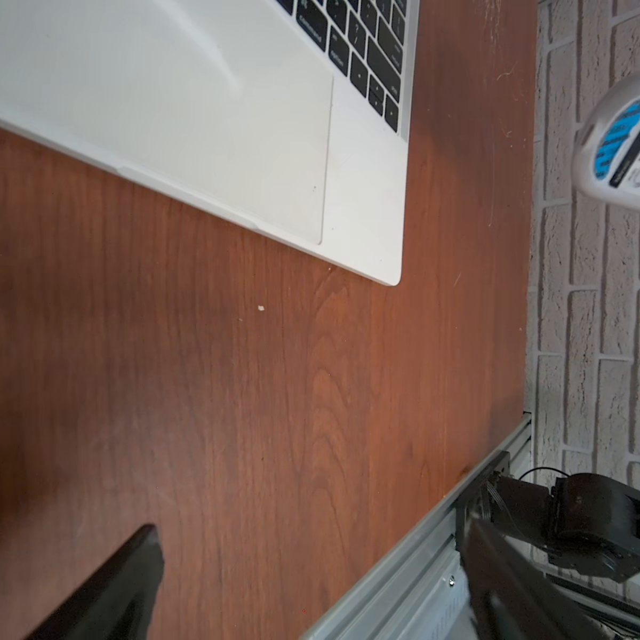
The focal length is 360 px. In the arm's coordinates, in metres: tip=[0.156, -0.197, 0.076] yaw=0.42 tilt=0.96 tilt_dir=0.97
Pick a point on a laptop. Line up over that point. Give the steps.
Laptop: pixel (237, 103)
Where the gripper would land: (184, 468)
Error right in the picture ≈ 0.019 m
Error up in the picture ≈ 0.133 m
Picture right, in the arm's axes = (cos(yaw), sin(yaw)) = (cos(0.42), sin(0.42)) = (0.913, 0.408)
Picture up, in the arm's axes = (-sin(yaw), cos(yaw)) = (-0.408, 0.913)
Move = error right * picture right + error up * picture up = 0.019 * (0.913, 0.408) + 0.133 * (-0.408, 0.913) = (-0.037, 0.129) m
New position = tip + move = (0.156, -0.197) + (-0.037, 0.129) = (0.119, -0.068) m
Distance to move = sqrt((-0.037)^2 + 0.129^2) = 0.134 m
Lined up to begin with (within 0.02 m)? 0.134 >= 0.02, so no
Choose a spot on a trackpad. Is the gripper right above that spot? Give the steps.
Trackpad: pixel (194, 87)
Where the gripper would land: (184, 468)
Error right in the picture ≈ 0.000 m
Error up in the picture ≈ 0.130 m
Picture right, in the arm's axes = (cos(yaw), sin(yaw)) = (cos(0.42), sin(0.42)) = (0.913, 0.408)
Picture up, in the arm's axes = (-sin(yaw), cos(yaw)) = (-0.408, 0.913)
Move = error right * picture right + error up * picture up = 0.000 * (0.913, 0.408) + 0.130 * (-0.408, 0.913) = (-0.053, 0.119) m
New position = tip + move = (0.156, -0.197) + (-0.053, 0.119) = (0.103, -0.078) m
Distance to move = sqrt((-0.053)^2 + 0.119^2) = 0.130 m
Lined up (within 0.02 m)? 0.130 >= 0.02, so no
